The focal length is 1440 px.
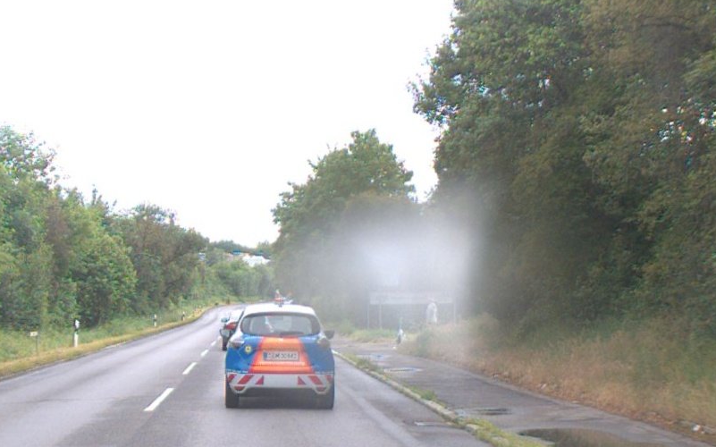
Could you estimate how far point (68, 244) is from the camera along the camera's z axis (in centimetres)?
6952

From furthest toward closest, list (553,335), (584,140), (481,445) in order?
(553,335)
(584,140)
(481,445)

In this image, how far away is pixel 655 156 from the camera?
24.4 meters

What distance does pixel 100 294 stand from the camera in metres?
78.3

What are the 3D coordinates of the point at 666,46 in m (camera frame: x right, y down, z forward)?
(4.73, -2.57, 22.57)

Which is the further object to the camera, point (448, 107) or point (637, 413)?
point (448, 107)

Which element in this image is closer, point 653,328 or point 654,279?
point 653,328

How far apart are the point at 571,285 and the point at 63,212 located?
47554mm

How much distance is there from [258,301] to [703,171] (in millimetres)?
6897

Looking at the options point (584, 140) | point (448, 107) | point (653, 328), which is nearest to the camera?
point (653, 328)

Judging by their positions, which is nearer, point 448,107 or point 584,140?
point 584,140

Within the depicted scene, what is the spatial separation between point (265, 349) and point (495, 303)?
55.6ft

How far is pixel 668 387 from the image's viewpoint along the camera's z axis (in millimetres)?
18991

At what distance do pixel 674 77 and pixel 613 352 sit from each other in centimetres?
425

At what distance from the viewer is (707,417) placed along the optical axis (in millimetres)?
16934

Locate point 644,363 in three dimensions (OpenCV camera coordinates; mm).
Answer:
(4228, 1974, 21451)

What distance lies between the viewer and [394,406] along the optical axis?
22.0 metres

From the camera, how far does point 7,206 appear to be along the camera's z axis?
64294mm

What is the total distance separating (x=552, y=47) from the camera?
2929cm

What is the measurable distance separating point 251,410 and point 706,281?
681 centimetres

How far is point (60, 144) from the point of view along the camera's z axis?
2776 inches

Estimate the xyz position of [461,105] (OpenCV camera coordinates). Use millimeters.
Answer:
(2385, -2576, 33581)

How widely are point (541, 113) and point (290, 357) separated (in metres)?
12.1
